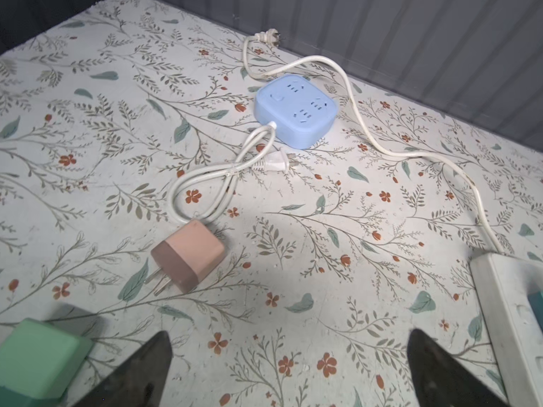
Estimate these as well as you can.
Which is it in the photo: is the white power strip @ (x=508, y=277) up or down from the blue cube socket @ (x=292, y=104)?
Down.

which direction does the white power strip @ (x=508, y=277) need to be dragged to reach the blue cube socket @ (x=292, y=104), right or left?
Left.

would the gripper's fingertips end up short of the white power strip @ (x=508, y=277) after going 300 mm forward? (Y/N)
N.

